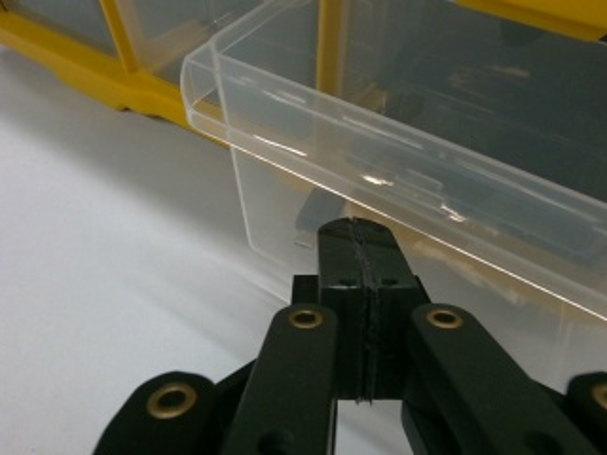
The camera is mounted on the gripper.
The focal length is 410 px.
How much depth separates point (416, 317) from point (177, 129) (mm)?
Answer:
164 mm
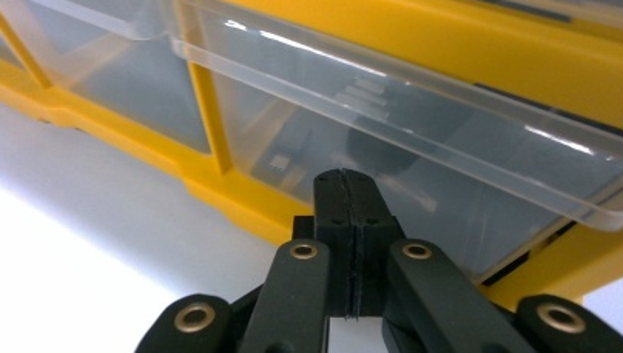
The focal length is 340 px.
How much depth separates point (310, 20) from point (130, 318) (mm)?
Answer:
64 mm
